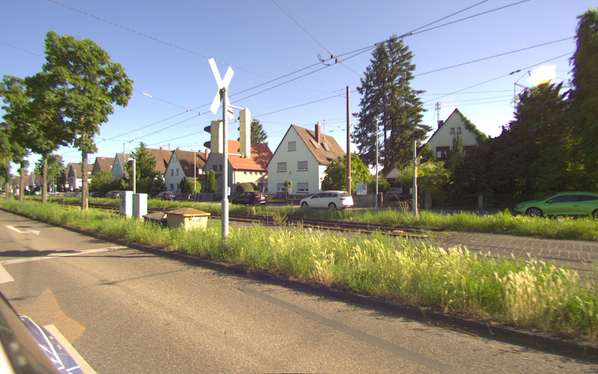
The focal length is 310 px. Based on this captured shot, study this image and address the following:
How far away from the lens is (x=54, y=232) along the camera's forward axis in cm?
1224

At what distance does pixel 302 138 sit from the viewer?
134 ft

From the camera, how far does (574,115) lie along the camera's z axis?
19335 mm

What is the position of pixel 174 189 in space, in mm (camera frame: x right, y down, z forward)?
(-23601, 792, 61126)

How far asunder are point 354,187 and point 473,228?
757 inches

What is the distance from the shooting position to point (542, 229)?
9.96 metres

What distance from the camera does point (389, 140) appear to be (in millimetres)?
52477

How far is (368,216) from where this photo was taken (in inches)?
566

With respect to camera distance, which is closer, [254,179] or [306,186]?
[306,186]

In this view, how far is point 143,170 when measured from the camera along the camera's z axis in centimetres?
6098

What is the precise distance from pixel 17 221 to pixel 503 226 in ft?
79.8

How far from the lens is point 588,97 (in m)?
19.0

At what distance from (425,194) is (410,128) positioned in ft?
95.7

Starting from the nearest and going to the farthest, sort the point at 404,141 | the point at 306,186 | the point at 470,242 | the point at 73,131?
the point at 470,242 → the point at 73,131 → the point at 306,186 → the point at 404,141

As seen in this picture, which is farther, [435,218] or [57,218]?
[57,218]

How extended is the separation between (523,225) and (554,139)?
46.4 ft

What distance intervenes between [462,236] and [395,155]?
141ft

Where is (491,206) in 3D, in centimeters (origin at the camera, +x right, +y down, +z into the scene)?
(1344, 137, 2118)

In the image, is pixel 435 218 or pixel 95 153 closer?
pixel 435 218

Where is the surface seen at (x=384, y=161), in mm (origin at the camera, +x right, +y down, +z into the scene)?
(16674, -4330, 57368)

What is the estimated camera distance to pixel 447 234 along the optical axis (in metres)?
10.3

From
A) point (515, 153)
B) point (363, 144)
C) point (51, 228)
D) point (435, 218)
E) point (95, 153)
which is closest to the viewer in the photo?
point (435, 218)

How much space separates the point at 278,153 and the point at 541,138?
93.6 feet
